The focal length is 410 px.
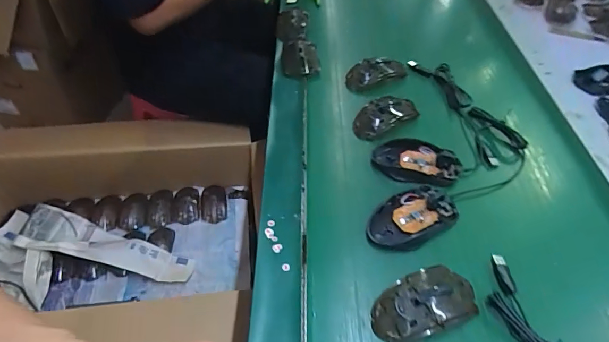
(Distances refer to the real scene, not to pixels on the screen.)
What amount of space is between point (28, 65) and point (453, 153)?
143.0cm

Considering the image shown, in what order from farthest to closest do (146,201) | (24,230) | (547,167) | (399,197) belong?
(146,201) > (24,230) > (547,167) > (399,197)

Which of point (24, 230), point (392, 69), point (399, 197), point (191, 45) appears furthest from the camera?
point (191, 45)

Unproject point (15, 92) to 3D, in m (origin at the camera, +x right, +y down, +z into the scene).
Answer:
(-1.020, -0.277, 1.439)

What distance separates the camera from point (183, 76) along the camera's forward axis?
120.5 centimetres

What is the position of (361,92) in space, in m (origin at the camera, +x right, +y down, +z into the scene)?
(0.092, -0.128, 0.660)

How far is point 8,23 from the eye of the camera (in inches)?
46.44

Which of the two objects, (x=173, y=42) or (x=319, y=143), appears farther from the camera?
(x=173, y=42)

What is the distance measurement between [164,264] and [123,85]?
72.4 cm

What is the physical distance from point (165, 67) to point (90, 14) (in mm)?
266

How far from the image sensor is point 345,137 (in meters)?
0.60

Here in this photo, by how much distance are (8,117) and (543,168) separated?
1.75 meters

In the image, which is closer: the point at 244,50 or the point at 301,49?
the point at 301,49

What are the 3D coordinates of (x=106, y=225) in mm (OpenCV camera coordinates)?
(-439, 122, 905)

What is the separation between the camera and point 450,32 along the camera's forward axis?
4.836 feet

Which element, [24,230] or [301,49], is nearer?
[301,49]

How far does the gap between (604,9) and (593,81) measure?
0.28m

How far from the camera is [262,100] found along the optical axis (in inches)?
46.83

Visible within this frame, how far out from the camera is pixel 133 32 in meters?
1.19

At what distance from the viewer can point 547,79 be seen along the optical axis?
2.308ft

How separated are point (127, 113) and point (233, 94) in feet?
1.40

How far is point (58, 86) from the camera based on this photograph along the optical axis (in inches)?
54.75

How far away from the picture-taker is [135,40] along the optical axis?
1215 mm
